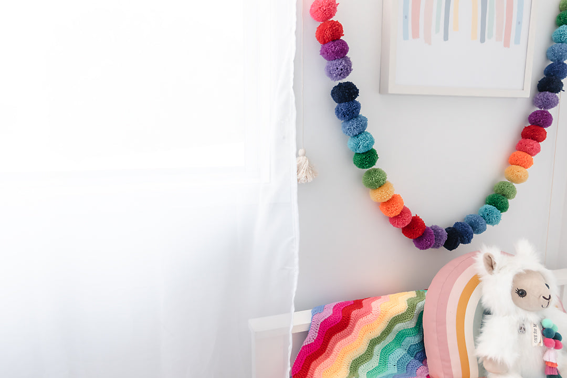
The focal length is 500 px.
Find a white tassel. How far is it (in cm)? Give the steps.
Location: (304, 169)
Opposite edges: (301, 148), (307, 182)
Apparent span = sqrt((307 - 301)^2 + (182 - 148)^2) = 35 px
Physical span ≈ 6.8 cm
Depth = focal length * physical span / apparent span = 500 * 6.8 / 35 = 97.1 cm
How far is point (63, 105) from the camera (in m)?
0.761
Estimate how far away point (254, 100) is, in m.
0.877
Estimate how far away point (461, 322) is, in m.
0.964
